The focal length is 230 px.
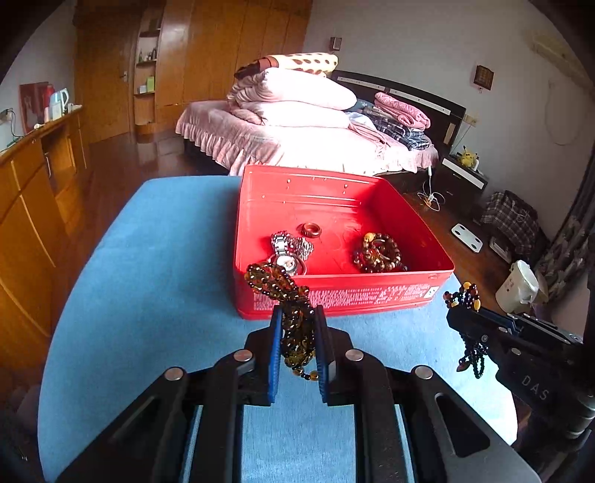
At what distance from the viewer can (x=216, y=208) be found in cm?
34.0

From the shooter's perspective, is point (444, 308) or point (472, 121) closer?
point (444, 308)

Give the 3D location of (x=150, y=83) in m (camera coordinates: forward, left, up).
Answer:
(1.867, 1.915, 2.202)

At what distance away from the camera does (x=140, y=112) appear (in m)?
2.144

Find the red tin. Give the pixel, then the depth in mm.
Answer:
[335,297], 206 mm

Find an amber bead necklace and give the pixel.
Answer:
(275, 284)

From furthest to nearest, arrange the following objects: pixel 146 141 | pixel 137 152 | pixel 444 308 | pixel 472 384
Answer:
pixel 146 141 → pixel 137 152 → pixel 444 308 → pixel 472 384

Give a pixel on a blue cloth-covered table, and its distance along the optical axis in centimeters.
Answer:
(149, 297), 20.7 centimeters

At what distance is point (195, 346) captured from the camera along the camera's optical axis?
0.183m

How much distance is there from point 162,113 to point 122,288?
126.64 inches

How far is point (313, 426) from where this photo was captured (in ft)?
0.482

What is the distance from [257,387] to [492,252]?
2.173 meters

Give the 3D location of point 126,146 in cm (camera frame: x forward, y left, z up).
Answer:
(197.3, 208.2, 129.9)

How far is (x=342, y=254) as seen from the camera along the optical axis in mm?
308

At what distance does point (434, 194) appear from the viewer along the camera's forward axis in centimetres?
179.0

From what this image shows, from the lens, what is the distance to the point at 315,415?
155 mm

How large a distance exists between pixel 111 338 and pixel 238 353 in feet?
0.635

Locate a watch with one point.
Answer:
[285, 260]

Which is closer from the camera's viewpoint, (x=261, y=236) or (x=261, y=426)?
(x=261, y=426)

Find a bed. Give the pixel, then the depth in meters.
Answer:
(298, 141), 0.904 meters

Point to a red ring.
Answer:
[311,230]

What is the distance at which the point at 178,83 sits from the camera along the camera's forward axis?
6.792 feet

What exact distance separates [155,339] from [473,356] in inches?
10.64
